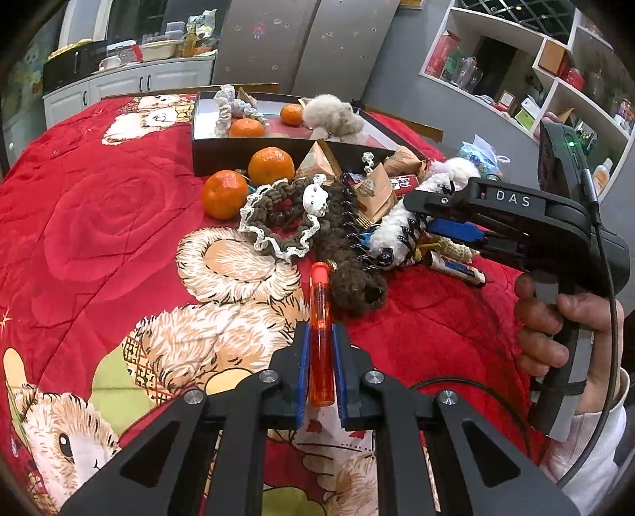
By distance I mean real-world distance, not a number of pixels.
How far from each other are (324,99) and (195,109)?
16.9 centimetres

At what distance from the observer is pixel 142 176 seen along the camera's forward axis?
18.1 centimetres

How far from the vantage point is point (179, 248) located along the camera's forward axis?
0.148 meters

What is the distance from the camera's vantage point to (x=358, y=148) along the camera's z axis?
0.251 meters

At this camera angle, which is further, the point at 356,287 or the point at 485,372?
the point at 485,372

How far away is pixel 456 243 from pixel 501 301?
0.090 m

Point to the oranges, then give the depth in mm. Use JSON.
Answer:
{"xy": [224, 195], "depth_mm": 161}

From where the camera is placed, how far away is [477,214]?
0.135 metres

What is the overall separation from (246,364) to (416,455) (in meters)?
0.093

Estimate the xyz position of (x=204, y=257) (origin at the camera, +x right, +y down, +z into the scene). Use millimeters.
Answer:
(-76, -6, 150)

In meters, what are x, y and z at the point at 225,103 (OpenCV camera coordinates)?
(-0.106, -0.185, 0.217)

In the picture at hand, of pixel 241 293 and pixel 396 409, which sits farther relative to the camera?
pixel 241 293

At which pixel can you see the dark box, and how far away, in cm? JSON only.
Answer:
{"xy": [225, 153], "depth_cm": 19.6}

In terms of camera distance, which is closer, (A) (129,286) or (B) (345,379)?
(B) (345,379)

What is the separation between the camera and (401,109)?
110.0 centimetres

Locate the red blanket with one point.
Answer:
[79,222]

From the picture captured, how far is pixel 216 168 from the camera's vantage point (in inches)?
8.07

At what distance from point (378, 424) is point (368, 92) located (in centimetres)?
171.8

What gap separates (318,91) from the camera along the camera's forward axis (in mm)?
1142

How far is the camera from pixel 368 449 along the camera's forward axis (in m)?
0.099
